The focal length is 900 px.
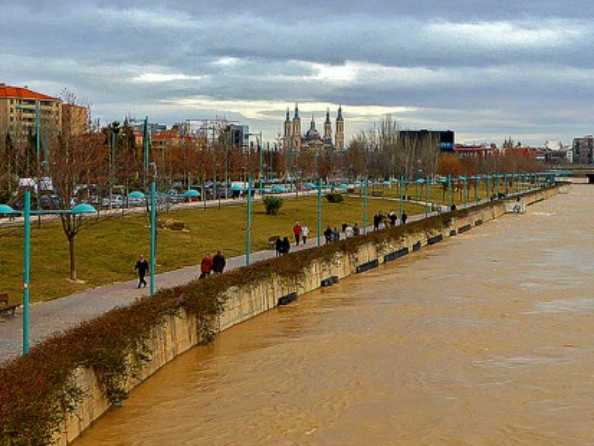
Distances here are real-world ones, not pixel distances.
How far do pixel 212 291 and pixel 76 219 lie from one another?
55.5 ft

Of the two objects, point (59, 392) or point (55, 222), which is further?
point (55, 222)

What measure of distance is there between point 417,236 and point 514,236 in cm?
1153

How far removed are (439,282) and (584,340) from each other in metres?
11.8

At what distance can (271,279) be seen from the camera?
26.1m

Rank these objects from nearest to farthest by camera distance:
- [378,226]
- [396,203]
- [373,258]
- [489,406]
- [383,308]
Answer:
[489,406] → [383,308] → [373,258] → [378,226] → [396,203]

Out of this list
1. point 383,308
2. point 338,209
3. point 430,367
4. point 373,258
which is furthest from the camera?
point 338,209

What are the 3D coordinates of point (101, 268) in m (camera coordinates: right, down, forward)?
(-6.27, 1.54, 30.82)

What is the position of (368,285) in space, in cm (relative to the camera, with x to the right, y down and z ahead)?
(255, 221, 3157)

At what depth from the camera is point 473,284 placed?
31496mm

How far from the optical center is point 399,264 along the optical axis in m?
38.8

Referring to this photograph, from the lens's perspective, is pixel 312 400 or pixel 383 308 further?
pixel 383 308

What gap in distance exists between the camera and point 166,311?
18.8 metres

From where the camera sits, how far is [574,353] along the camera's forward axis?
18.9 metres

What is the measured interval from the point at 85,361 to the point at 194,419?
1.99 m

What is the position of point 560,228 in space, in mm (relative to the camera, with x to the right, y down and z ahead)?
(18749, 345, 62525)

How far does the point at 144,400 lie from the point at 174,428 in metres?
1.83

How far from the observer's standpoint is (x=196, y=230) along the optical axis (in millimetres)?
41645

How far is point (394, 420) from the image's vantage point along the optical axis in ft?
47.3

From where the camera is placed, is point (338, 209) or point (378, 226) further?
point (338, 209)

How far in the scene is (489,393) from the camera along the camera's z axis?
1584cm

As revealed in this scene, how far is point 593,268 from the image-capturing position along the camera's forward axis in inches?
1436

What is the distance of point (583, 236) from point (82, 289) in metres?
36.9
